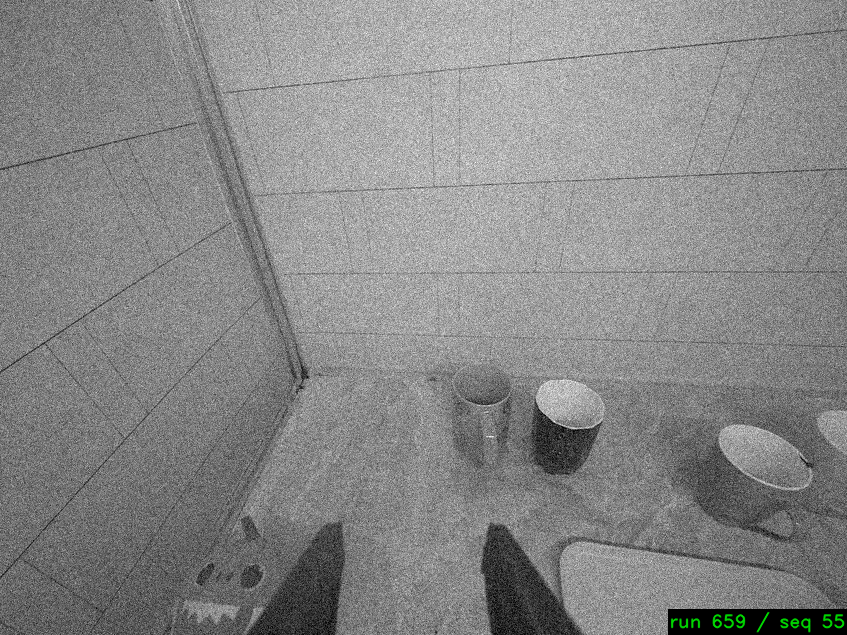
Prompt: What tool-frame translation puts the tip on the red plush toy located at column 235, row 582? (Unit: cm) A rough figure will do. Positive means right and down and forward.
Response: -17, 27, 15

